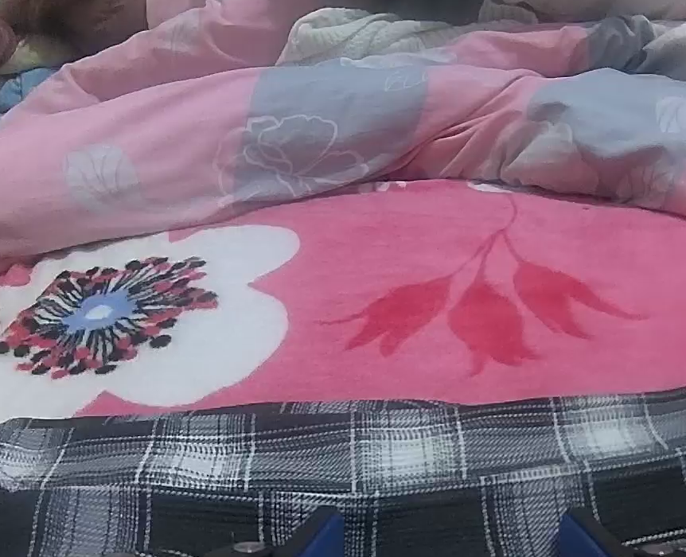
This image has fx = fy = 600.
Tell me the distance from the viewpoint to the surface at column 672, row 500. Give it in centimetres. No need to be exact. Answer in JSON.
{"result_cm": 14}
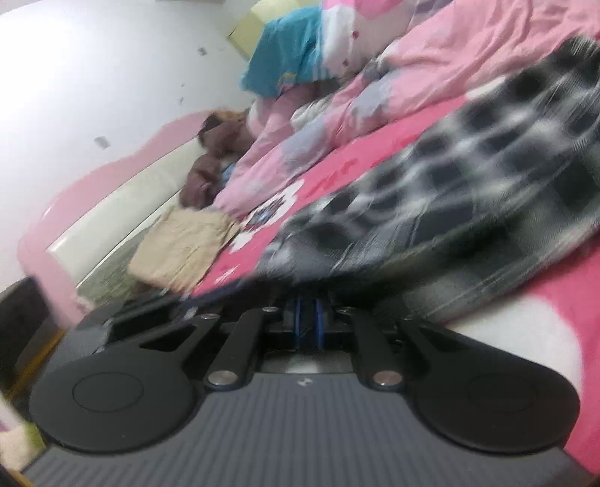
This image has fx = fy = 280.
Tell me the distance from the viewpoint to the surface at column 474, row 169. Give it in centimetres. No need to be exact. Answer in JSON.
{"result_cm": 20}
